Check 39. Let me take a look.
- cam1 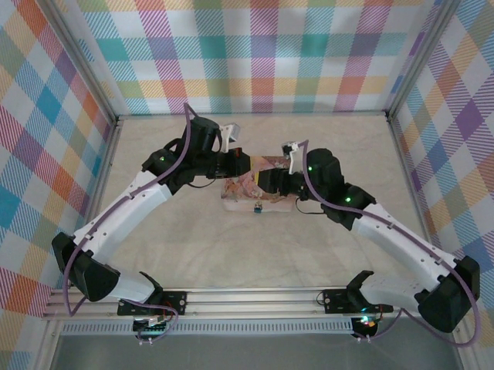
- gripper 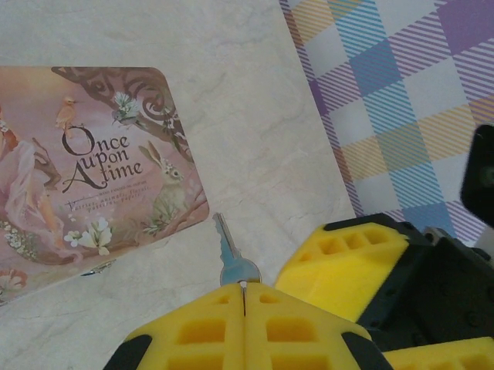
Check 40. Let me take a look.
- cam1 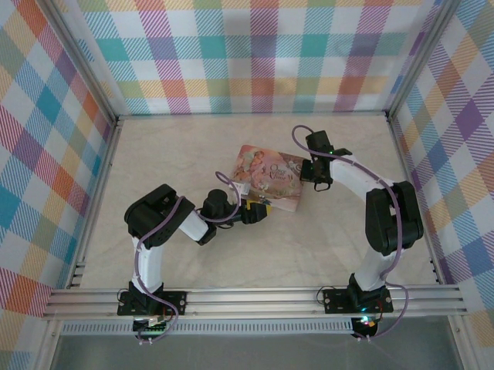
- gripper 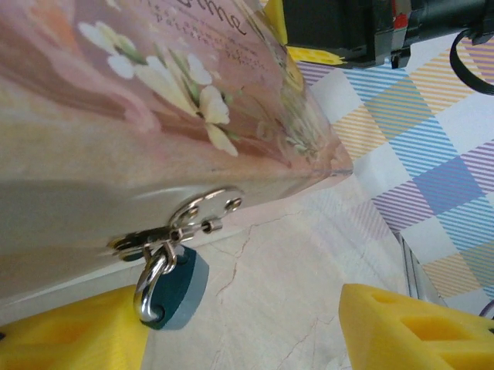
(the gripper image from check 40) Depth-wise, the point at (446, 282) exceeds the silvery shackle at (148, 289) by 54.4 cm.
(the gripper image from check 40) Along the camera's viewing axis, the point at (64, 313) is 7.1 cm out.
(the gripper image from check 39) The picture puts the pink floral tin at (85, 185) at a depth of 26.3 cm.
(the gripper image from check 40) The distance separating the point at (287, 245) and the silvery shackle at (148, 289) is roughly 17.9 cm.
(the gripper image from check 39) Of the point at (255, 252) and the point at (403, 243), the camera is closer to the point at (403, 243).
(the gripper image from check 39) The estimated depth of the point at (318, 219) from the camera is 59.8 cm.
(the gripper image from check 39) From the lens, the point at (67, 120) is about 26.4 cm away.
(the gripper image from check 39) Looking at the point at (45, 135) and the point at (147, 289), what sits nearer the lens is the point at (45, 135).
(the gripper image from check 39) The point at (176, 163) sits 32.5 cm from the camera.
